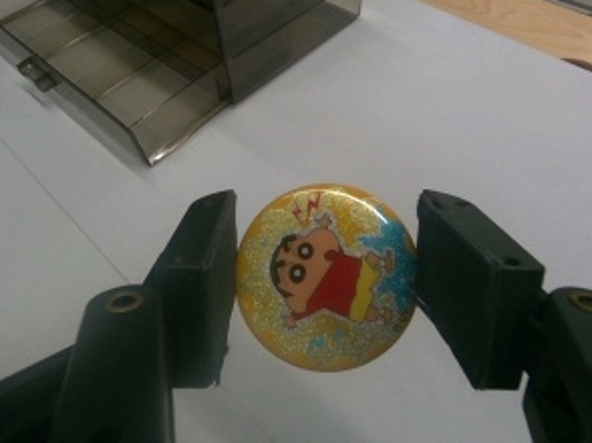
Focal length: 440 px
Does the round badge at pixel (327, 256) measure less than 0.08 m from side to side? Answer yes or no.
Yes.
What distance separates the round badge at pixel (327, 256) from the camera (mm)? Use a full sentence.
The camera is separated from the round badge at pixel (327, 256) by 86 mm.
